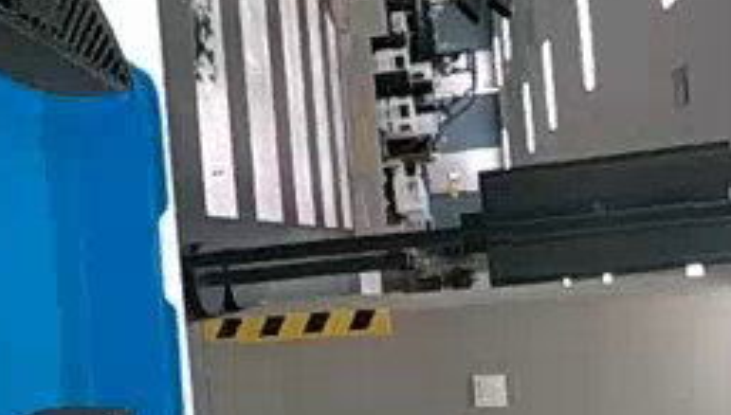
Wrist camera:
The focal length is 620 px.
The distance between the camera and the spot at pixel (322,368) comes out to 250 cm.
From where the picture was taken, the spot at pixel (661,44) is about 466 cm away.
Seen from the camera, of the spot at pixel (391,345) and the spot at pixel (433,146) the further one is the spot at pixel (433,146).
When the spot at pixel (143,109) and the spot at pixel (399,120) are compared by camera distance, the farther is the spot at pixel (399,120).
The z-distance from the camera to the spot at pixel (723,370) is 229 cm.
